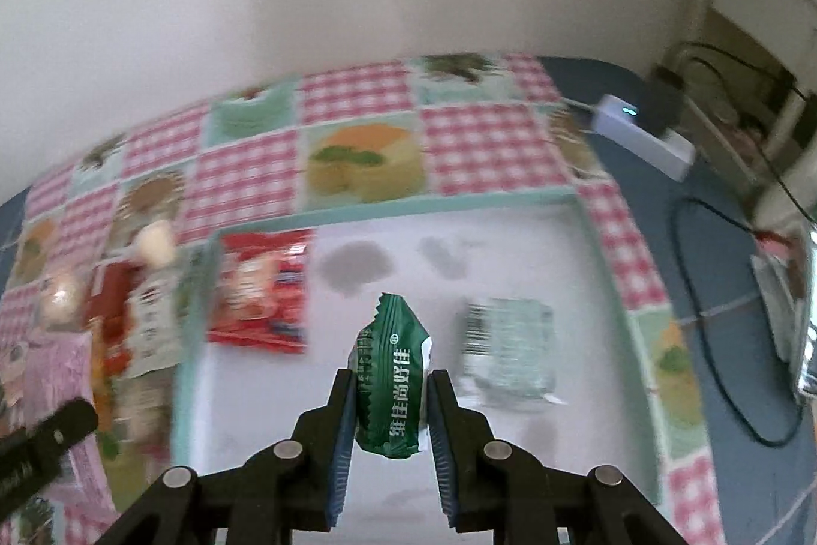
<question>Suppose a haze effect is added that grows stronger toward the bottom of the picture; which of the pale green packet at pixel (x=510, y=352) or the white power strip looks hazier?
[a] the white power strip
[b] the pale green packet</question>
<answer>[b] the pale green packet</answer>
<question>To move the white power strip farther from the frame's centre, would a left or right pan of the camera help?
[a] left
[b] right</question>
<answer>[a] left</answer>
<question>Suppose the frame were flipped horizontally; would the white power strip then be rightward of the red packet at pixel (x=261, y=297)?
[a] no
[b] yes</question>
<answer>[a] no</answer>
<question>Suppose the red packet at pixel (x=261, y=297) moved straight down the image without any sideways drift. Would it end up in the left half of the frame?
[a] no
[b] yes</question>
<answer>[b] yes</answer>
